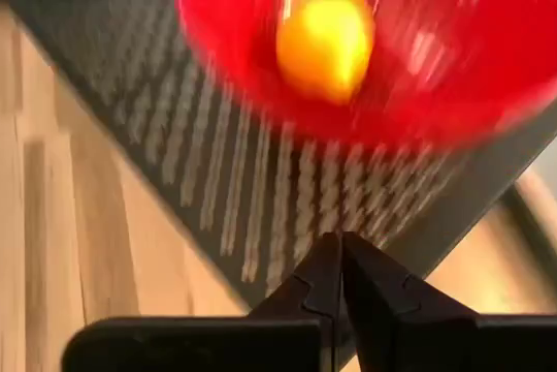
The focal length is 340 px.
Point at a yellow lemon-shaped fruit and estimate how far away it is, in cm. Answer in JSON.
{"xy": [325, 34], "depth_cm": 14.1}
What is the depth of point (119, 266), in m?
0.281
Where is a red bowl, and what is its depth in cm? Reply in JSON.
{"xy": [477, 60], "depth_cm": 14.6}
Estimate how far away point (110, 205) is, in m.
0.302
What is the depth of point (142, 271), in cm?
27.9
